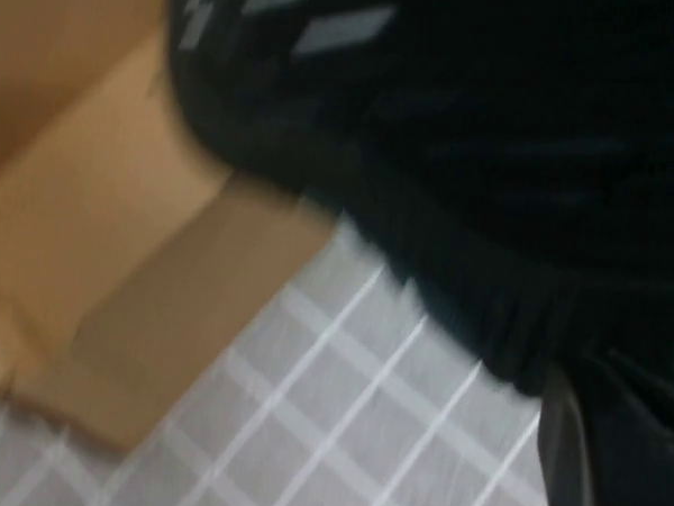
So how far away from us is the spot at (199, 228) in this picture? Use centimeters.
28.8
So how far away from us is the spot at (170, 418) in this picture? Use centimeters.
38.3
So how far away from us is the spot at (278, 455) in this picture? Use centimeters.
37.0
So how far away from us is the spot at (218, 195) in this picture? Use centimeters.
28.5
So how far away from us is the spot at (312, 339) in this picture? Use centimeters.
39.6
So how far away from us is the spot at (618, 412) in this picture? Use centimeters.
8.8
